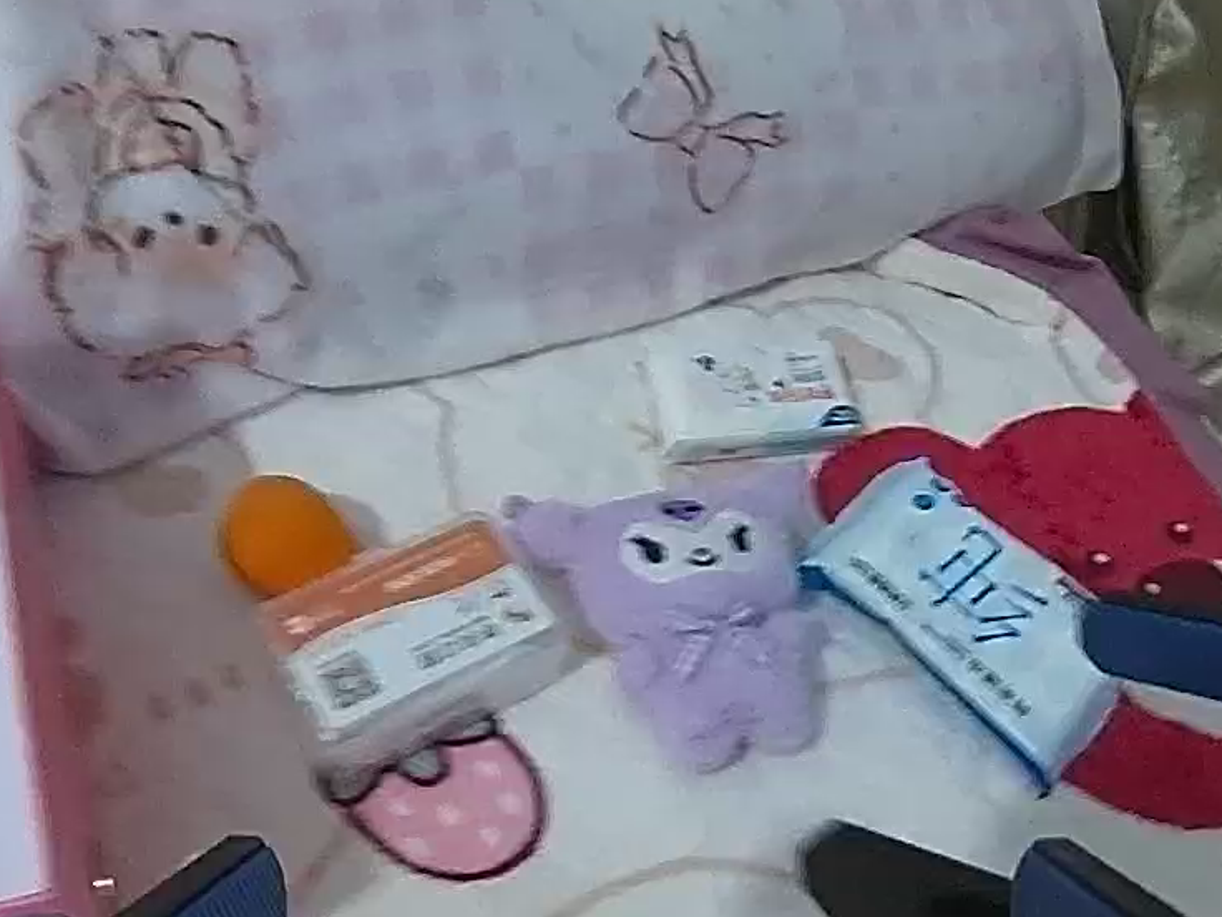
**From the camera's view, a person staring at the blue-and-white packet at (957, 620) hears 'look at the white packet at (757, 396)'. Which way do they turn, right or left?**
left

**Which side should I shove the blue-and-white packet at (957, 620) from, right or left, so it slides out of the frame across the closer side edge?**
left

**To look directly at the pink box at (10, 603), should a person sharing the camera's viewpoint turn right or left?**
left

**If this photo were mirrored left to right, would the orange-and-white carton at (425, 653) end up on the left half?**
no

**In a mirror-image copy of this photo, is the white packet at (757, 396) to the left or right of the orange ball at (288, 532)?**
left

